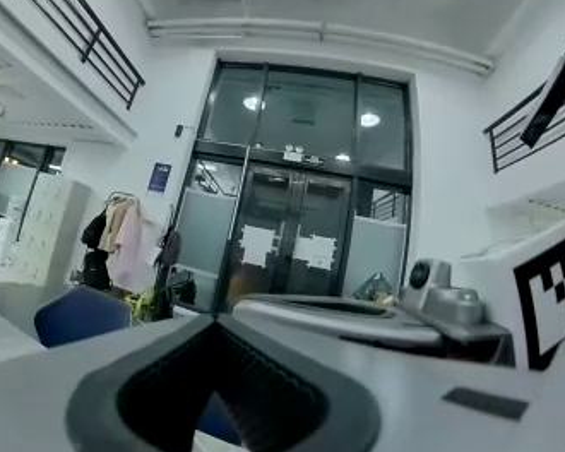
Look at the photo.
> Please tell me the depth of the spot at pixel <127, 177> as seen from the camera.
The range from the camera to the spot at pixel <127, 177> is 3398mm.
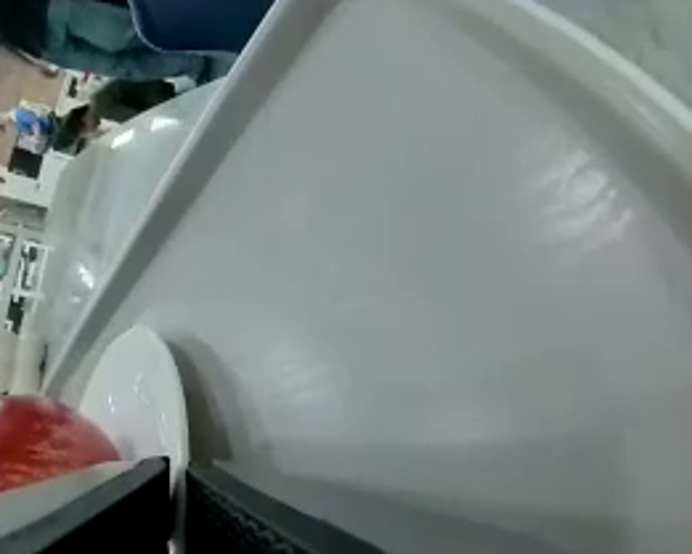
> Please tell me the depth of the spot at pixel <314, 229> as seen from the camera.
The range from the camera to the spot at pixel <314, 229> is 111mm.
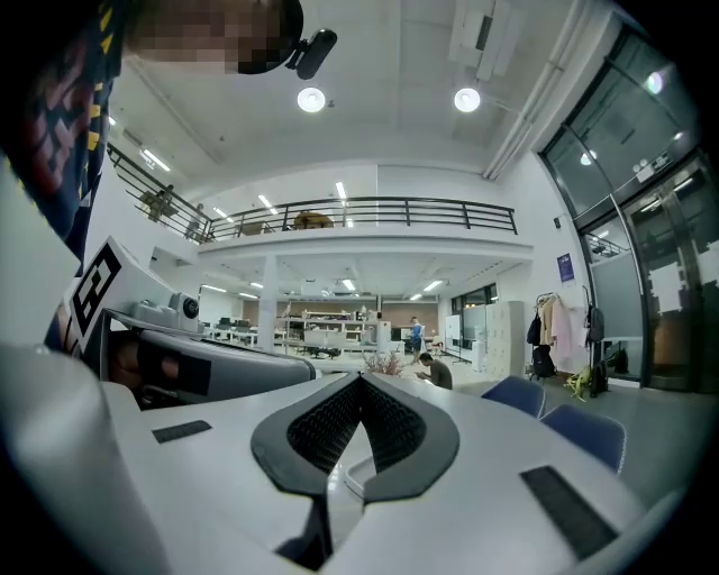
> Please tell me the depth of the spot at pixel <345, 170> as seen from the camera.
The range from the camera to the spot at pixel <345, 170> is 4424mm.
